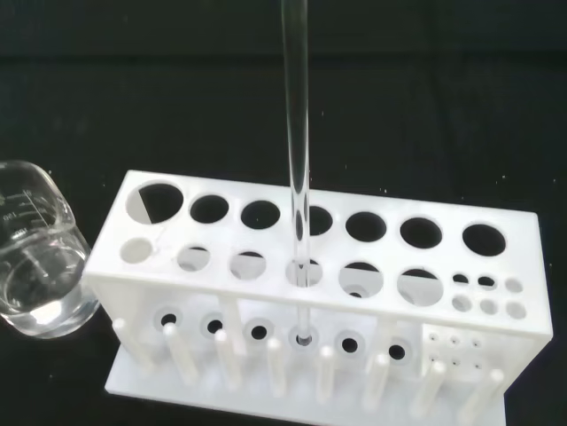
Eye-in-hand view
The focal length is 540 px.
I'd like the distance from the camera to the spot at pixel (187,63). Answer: 501mm
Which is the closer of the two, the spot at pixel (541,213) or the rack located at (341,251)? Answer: The rack located at (341,251)
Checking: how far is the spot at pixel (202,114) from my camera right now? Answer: 462mm
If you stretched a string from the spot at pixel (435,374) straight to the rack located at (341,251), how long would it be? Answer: 75mm
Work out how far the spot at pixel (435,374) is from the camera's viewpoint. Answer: 266mm
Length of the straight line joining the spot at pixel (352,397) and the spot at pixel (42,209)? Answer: 219mm
